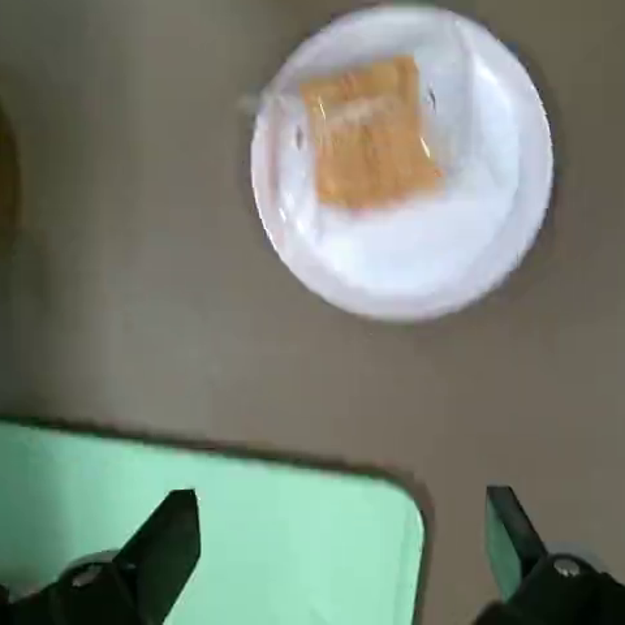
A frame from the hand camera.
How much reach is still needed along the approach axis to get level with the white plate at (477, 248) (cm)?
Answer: 17.7 centimetres
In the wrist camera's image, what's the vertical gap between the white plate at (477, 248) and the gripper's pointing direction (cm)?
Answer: 7.7 centimetres up
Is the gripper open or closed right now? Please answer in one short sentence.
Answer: The gripper is open, with its two fingers spread wide apart.
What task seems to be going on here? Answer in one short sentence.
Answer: The gripper seems to be moving a wrapped snack to or from a plate.
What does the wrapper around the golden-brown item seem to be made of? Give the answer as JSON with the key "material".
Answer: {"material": "clear plastic"}
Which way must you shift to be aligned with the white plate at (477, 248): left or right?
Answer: right
